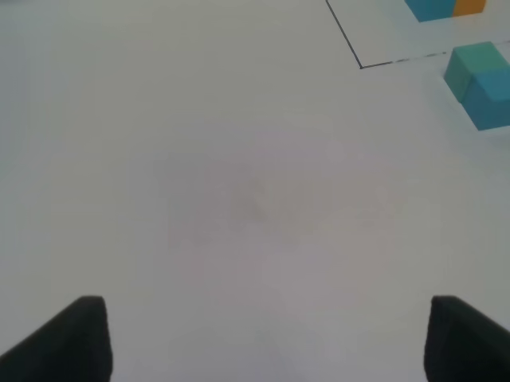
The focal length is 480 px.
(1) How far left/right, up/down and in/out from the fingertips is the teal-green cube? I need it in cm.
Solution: Travel 20.6 centimetres right, 0.9 centimetres up and 38.9 centimetres forward.
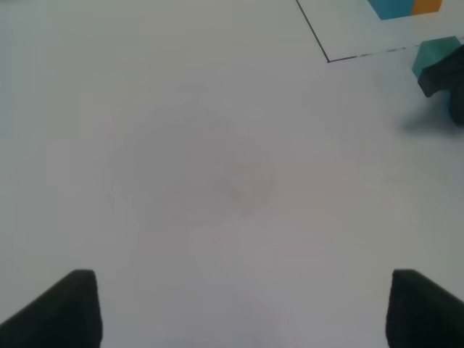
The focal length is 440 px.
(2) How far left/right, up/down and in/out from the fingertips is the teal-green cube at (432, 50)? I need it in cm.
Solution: Travel 21.1 centimetres right, 1.3 centimetres up and 39.2 centimetres forward.
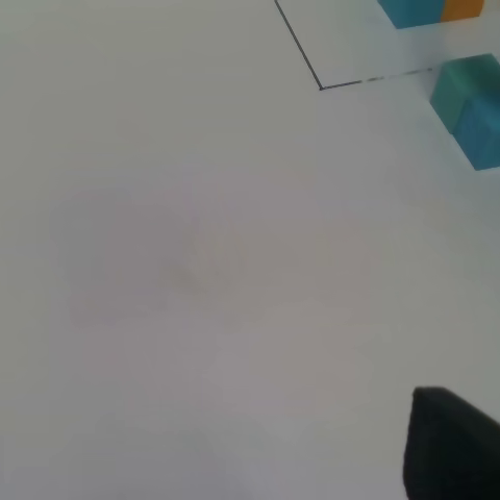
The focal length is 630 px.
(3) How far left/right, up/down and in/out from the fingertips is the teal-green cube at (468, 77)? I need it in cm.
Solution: Travel 20.8 centimetres right, 1.0 centimetres up and 38.8 centimetres forward.
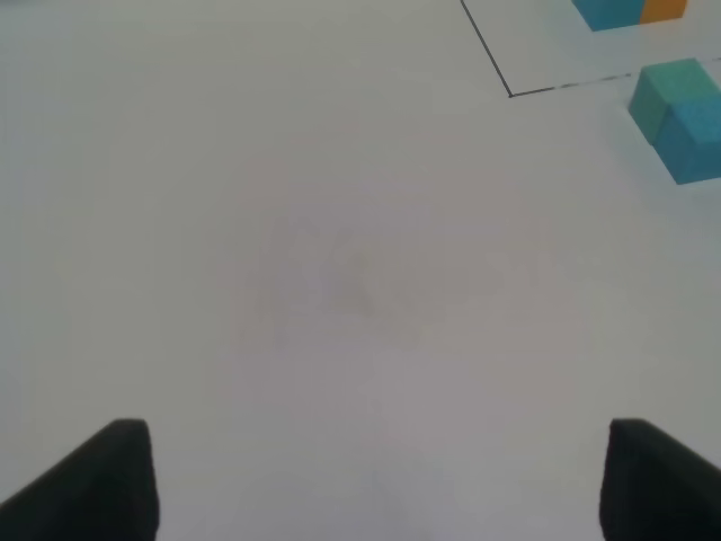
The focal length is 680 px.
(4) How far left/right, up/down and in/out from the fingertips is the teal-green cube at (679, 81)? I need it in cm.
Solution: Travel 21.6 centimetres right, 1.1 centimetres up and 38.9 centimetres forward.
